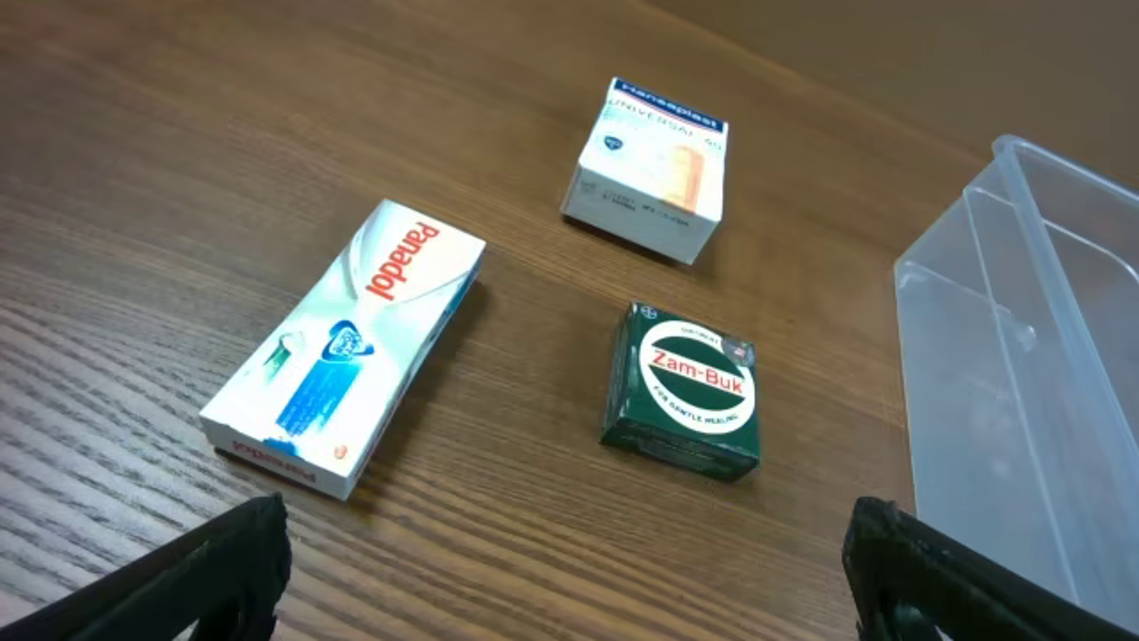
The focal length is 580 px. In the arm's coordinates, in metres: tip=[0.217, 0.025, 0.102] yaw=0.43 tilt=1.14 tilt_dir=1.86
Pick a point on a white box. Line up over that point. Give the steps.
White box: pixel (298, 415)
Where the gripper would land: below the picture
Error right in the picture ≈ -0.062 m
Error up in the picture ≈ 0.056 m
Picture right, in the arm's axes = (cos(yaw), sin(yaw)) = (cos(0.43), sin(0.43)) = (0.909, 0.417)
Picture up, in the arm's axes = (-sin(yaw), cos(yaw)) = (-0.417, 0.909)
Move = error right × picture right + error up × picture up = -0.062 × (0.909, 0.417) + 0.056 × (-0.417, 0.909) = (-0.080, 0.025) m
Goal = tip + move = (0.217, 0.025) + (-0.080, 0.025) = (0.137, 0.050) m
Distance to move = √((-0.080)² + 0.025²) = 0.084 m
Already lined up (within 0.02 m)? 0.084 ≥ 0.02, so no
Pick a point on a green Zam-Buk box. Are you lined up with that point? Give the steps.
Green Zam-Buk box: pixel (682, 412)
Where the gripper would land: below the picture
Error right in the picture ≈ 0.076 m
Error up in the picture ≈ 0.083 m
Picture right, in the arm's axes = (cos(yaw), sin(yaw)) = (cos(0.43), sin(0.43)) = (0.909, 0.417)
Picture up, in the arm's axes = (-sin(yaw), cos(yaw)) = (-0.417, 0.909)
Move = error right × picture right + error up × picture up = 0.076 × (0.909, 0.417) + 0.083 × (-0.417, 0.909) = (0.034, 0.107) m
Goal = tip + move = (0.217, 0.025) + (0.034, 0.107) = (0.251, 0.132) m
Distance to move = √(0.034² + 0.107²) = 0.112 m
Lined up (within 0.02 m)? 0.112 ≥ 0.02, so no
